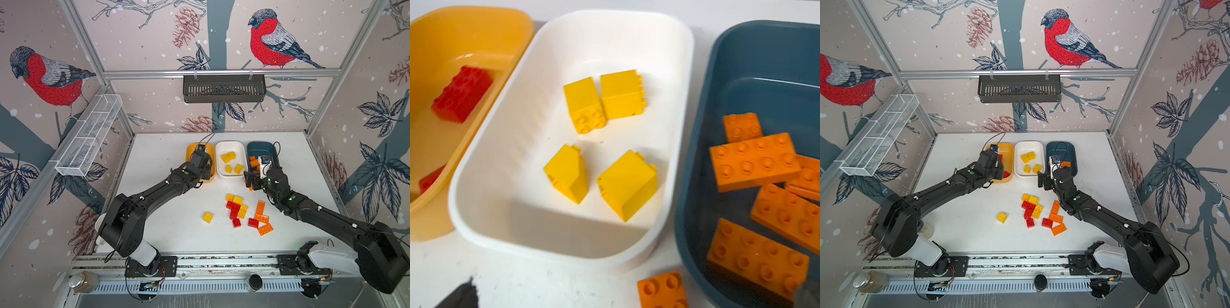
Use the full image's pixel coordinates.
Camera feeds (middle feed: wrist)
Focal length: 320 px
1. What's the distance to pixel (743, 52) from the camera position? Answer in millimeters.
305
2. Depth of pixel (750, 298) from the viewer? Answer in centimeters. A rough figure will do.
23
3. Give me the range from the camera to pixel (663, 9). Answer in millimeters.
425
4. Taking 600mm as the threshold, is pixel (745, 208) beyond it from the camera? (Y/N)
N
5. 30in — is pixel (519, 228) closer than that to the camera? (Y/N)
Y
